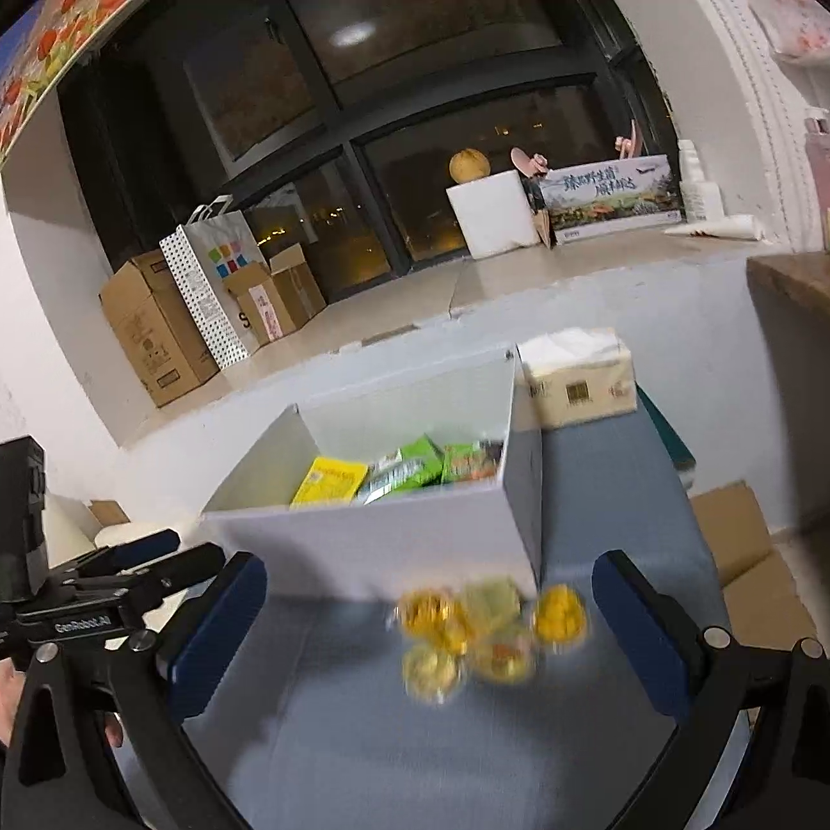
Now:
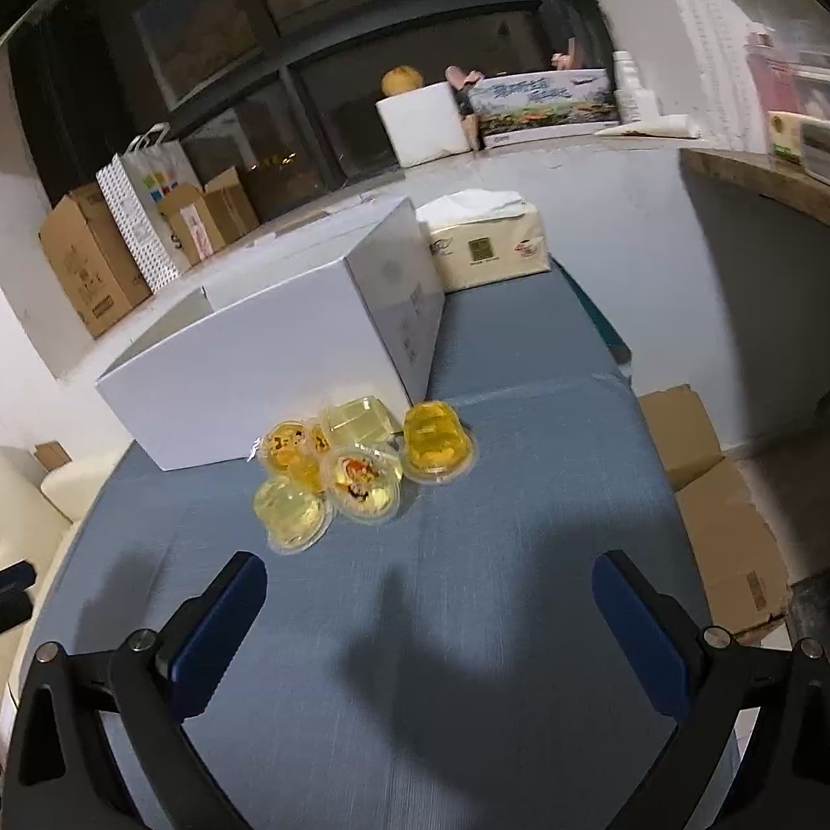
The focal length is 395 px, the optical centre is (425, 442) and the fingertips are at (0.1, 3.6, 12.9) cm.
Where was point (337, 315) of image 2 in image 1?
[488, 522]
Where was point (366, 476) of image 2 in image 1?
[507, 657]
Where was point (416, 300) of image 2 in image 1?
[532, 467]
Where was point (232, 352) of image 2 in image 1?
[376, 534]
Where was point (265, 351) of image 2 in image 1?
[411, 538]
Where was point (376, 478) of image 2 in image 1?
[515, 658]
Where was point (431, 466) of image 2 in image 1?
[556, 640]
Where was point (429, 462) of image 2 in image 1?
[555, 637]
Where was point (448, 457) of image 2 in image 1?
[570, 632]
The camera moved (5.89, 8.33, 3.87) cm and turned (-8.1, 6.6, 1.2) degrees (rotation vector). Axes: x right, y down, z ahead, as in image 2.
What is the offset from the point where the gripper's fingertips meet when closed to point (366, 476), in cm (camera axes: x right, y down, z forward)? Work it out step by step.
In image 1: (507, 657)
Lens distortion: too large to triangulate
Depth ≈ 20.0 cm
Right of the camera = (x - centre x) × depth / focal length = (366 - 425) × 20.0 / 395 = -3.0 cm
Down from the camera = (y - centre y) × depth / focal length = (476 - 442) × 20.0 / 395 = 1.7 cm
Offset = (right, down, depth) - fingertips = (-3.0, 1.7, 20.0) - (0.1, 3.6, 12.9) = (-3.1, -1.9, 7.1) cm
Would the fingertips close on that exact spot? no
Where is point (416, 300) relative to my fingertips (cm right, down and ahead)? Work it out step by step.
In image 1: (532, 467)
Lens distortion: too large to triangulate
Depth ≈ 29.0 cm
Right of the camera ≈ -0.6 cm
Down from the camera ≈ -10.9 cm
Offset = (right, down, depth) - fingertips = (-0.6, -10.9, 29.0) - (0.1, 3.6, 12.9) = (-0.7, -14.5, 16.1) cm
Would the fingertips close on that exact spot? no
